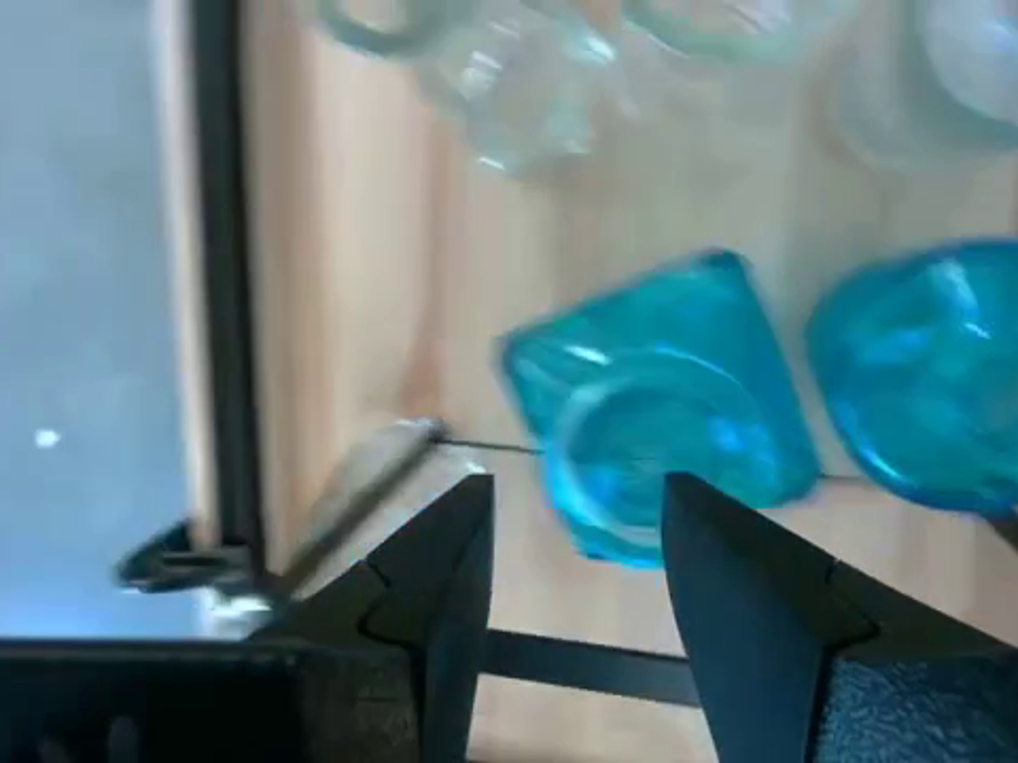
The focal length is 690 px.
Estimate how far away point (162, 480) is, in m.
1.42
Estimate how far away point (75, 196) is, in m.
1.31
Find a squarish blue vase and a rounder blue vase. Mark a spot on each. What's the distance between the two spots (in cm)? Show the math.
Squarish blue vase: at (658, 403), depth ≈ 15.6 cm
Rounder blue vase: at (974, 371), depth ≈ 15.4 cm
Gap in the image plane ≈ 7.2 cm
Depth gap = 15.6 - 15.4 = 0.2 cm
Straight-line distance = √(gap in the image plane² + depth gap²) = √(7.2² + 0.2²) = 7.2 cm
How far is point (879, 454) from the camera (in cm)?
17.1
